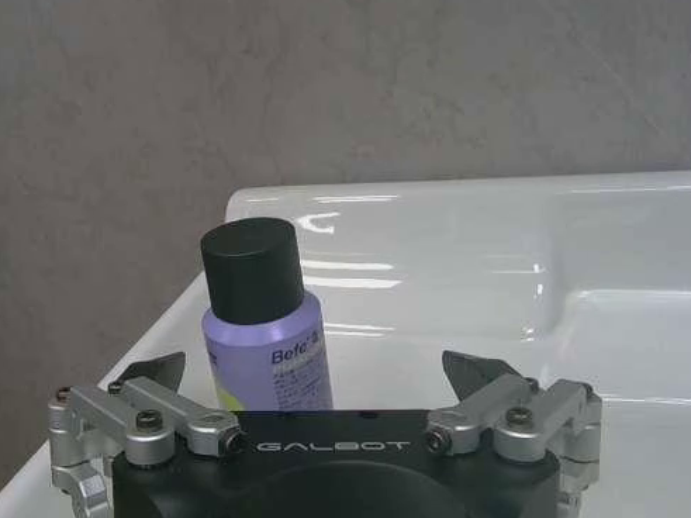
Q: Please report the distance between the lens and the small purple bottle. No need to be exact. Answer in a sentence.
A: That's 0.18m.
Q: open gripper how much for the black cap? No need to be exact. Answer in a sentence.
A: I'd put it at 0.03m.
